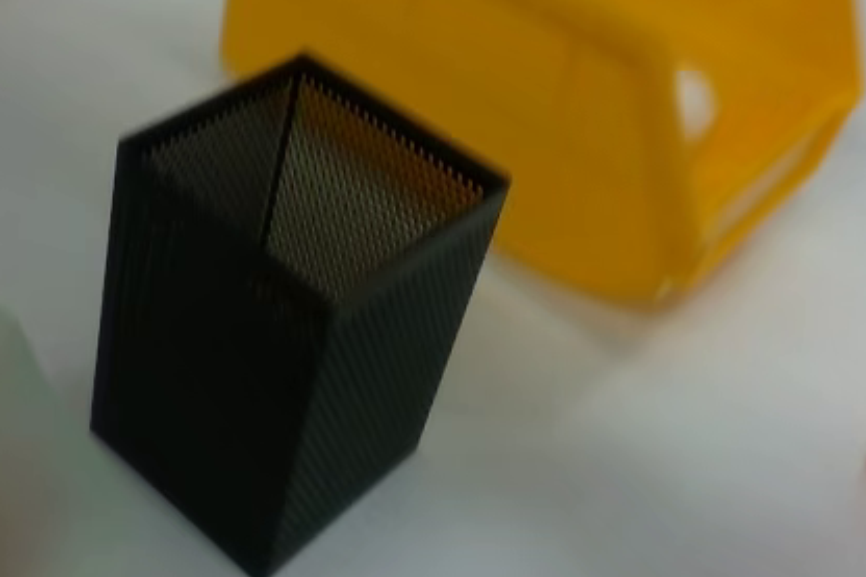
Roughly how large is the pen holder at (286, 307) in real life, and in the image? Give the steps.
Physical size: about 12.8 cm
Edges: (188, 519), (345, 80)
Apparent size = sqrt((345 - 188)^2 + (519 - 80)^2) = 466 px
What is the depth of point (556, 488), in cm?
38.3
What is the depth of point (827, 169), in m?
0.541
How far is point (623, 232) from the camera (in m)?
0.416
